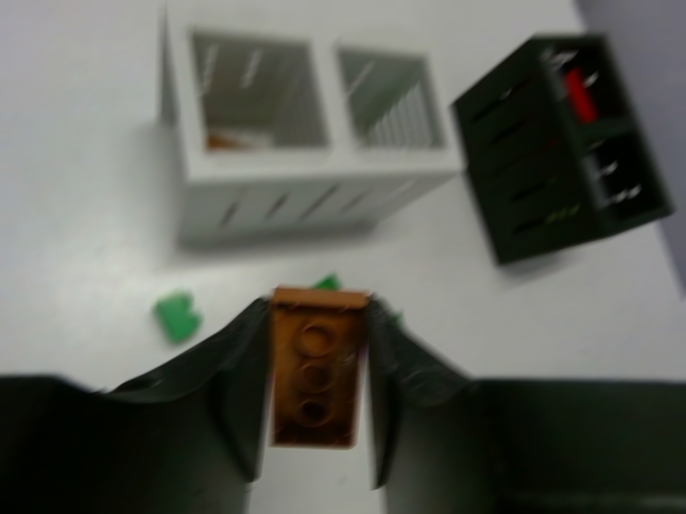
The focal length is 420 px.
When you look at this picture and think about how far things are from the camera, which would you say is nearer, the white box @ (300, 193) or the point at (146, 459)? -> point at (146, 459)
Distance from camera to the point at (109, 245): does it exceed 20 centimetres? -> yes
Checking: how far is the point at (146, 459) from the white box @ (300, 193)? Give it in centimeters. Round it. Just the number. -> 23
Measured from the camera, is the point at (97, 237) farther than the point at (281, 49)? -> yes
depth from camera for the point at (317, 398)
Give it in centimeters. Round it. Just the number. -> 15
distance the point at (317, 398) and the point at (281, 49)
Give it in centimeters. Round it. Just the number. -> 22
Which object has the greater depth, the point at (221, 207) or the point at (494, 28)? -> point at (494, 28)
